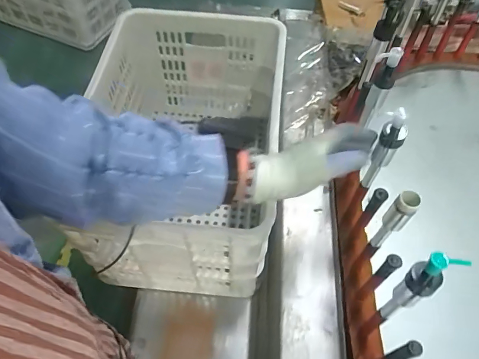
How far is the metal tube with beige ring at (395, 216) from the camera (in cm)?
47.6
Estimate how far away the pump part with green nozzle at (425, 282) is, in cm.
41.3
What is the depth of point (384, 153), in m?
0.51
